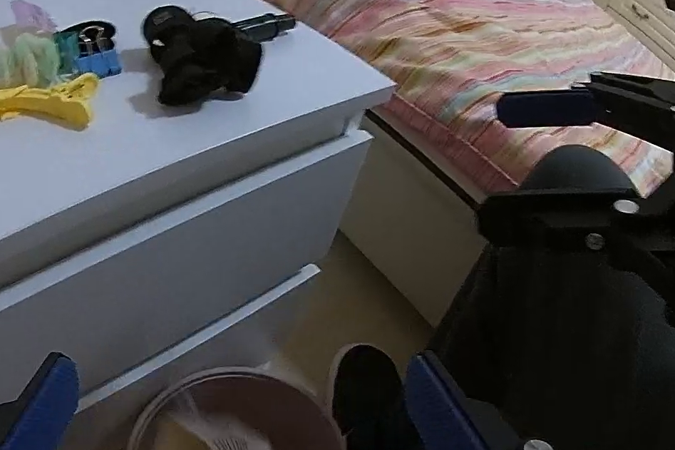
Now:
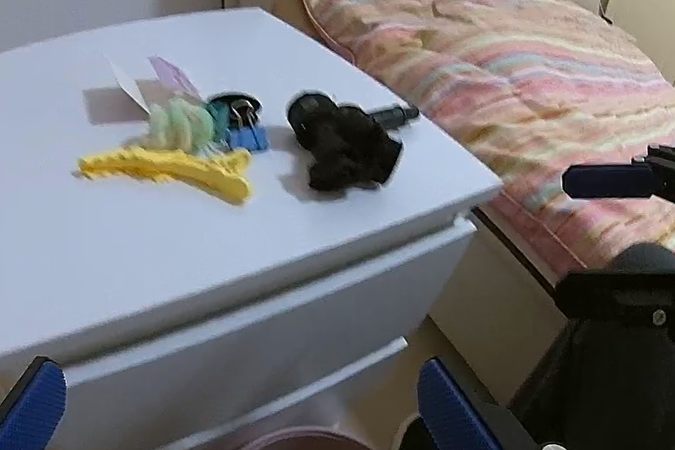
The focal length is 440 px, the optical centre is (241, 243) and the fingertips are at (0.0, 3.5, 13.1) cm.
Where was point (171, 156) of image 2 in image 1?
[15, 91]
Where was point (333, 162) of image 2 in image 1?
[177, 71]
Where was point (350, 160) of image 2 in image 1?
[198, 67]
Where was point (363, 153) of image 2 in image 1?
[214, 59]
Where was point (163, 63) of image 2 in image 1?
[23, 5]
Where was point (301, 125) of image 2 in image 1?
[154, 42]
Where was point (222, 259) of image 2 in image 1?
[57, 187]
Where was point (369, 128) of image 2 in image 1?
[219, 30]
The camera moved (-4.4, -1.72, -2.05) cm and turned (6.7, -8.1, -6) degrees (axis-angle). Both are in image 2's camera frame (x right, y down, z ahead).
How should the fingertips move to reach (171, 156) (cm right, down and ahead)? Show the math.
Same point in image 1: (15, 91)
Lens distortion: too large to triangulate
Estimated depth ≈ 25.0 cm
Right of the camera ≈ -4.1 cm
Down from the camera ≈ -5.1 cm
Offset = (right, down, depth) - fingertips = (-4.1, -5.1, 25.0) - (0.0, 3.5, 13.1) = (-4.1, -8.6, 11.9) cm
If I closed now, would that point be between the fingertips? no
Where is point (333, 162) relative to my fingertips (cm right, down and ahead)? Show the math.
Same point in image 1: (177, 71)
Lens distortion: small
Without the rotation = (177, 71) rotated by (-6.7, 8.1, 6) degrees = (256, 127)
Disparity in x = 256 - 333 = -77 px
Pixels from centre = 256 - 241 = 15 px
Depth = (focal length × move right - pixels from centre × move ahead) / disparity = (440 × (-4.4) - 15 × (-2.05)) / (-77) = (-1936 - (-30.75)) / (-77) = -1905.25 / (-77) = 24.7 cm
Right of the camera ≈ 5.3 cm
Down from the camera ≈ -4.7 cm
Offset = (right, down, depth) - fingertips = (5.3, -4.7, 24.7) - (0.0, 3.5, 13.1) = (5.3, -8.2, 11.6) cm
If I closed now, would that point be between the fingertips? no
